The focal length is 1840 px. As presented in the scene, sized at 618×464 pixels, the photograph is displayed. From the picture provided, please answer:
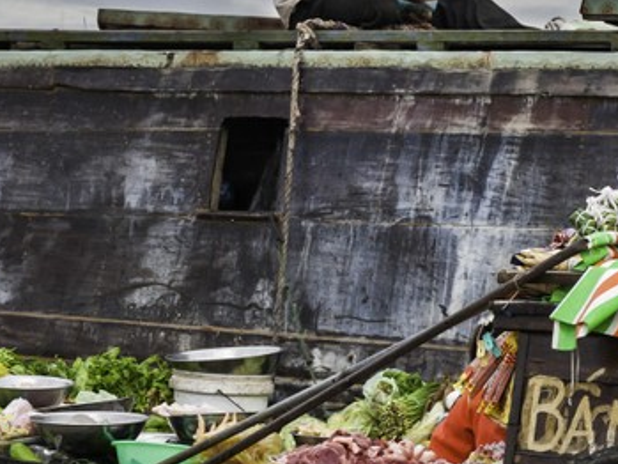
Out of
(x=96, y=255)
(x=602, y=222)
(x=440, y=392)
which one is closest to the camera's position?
(x=602, y=222)

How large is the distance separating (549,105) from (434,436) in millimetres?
1919

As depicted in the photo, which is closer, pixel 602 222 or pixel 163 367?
pixel 602 222

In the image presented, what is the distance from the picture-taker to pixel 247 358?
8118 millimetres

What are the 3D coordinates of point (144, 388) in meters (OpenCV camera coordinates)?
(-0.77, 0.73, 8.57)

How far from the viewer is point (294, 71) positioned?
349 inches

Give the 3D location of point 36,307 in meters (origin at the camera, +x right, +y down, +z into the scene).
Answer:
(-1.40, 0.39, 9.46)

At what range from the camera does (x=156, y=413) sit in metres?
7.99

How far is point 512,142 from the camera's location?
839 cm

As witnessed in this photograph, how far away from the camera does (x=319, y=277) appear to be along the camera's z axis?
8687mm

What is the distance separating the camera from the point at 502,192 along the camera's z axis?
8.36 meters

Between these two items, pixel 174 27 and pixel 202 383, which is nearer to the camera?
pixel 202 383

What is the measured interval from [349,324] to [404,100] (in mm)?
1094

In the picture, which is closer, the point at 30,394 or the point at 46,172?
the point at 30,394

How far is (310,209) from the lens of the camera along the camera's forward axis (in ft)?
28.8

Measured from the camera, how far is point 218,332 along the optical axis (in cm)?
886

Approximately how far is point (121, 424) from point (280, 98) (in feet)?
7.08

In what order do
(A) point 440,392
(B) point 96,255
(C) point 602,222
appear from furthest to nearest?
1. (B) point 96,255
2. (A) point 440,392
3. (C) point 602,222

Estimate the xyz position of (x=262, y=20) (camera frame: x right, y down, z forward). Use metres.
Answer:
(-0.27, -1.23, 10.70)

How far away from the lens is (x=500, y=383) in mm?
6824

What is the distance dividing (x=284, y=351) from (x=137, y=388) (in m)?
0.71

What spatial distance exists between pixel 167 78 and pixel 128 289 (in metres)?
1.08

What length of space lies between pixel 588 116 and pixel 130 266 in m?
2.46
